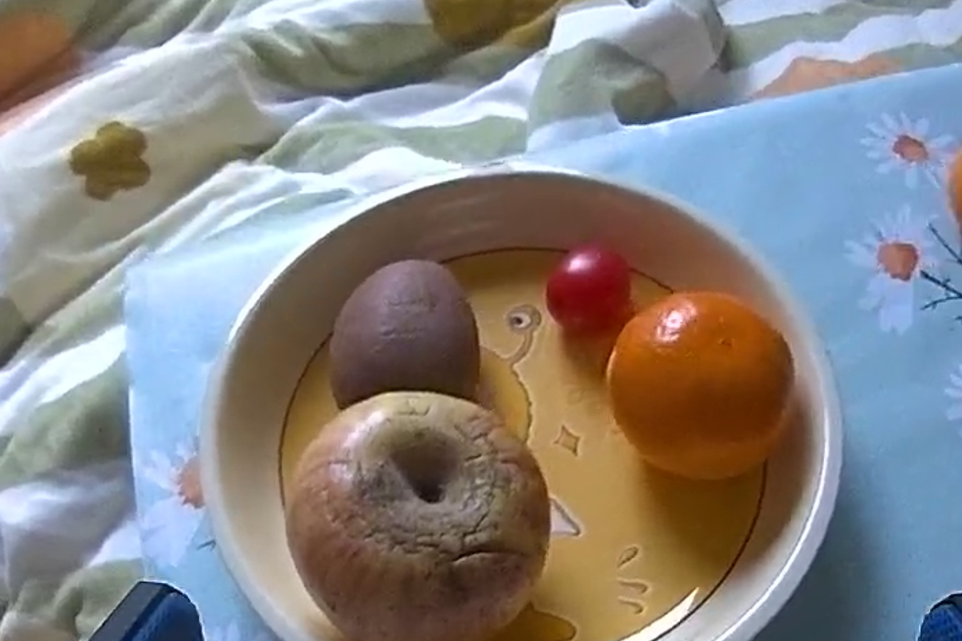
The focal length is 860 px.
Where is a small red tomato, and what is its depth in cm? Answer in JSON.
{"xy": [588, 293], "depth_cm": 29.1}
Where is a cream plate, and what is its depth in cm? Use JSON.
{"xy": [665, 573], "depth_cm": 25.5}
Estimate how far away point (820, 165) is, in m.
0.371
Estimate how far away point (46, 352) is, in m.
0.535
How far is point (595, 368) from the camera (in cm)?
29.9
